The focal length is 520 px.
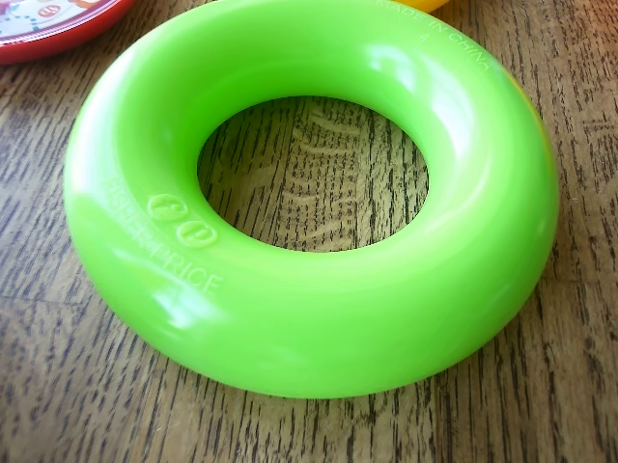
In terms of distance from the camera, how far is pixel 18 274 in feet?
0.339

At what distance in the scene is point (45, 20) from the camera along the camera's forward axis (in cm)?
13.1

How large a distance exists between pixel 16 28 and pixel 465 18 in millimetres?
122

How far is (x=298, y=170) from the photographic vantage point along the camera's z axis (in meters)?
0.115

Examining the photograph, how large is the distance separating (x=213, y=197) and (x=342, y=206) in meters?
0.027

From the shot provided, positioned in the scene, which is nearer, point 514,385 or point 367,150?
point 514,385

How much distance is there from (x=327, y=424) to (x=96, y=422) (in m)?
0.039

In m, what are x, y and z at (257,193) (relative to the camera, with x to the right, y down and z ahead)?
(-0.010, -0.006, 0.111)

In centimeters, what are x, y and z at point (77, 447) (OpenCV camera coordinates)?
(-3.7, 3.7, 8.4)

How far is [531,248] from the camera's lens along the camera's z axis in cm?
7.9

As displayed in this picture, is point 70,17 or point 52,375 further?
point 70,17

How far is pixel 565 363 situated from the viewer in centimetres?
8.5

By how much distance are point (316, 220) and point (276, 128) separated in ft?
0.093

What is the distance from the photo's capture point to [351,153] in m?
0.118

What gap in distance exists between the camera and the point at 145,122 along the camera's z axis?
92mm

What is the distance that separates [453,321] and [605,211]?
0.053 m

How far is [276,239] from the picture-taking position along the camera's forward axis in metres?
0.102

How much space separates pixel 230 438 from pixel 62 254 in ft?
0.170

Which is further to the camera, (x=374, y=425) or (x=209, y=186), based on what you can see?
(x=209, y=186)

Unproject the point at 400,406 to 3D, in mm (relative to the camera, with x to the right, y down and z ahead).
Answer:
(15, 30, 82)

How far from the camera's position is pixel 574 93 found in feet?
0.418
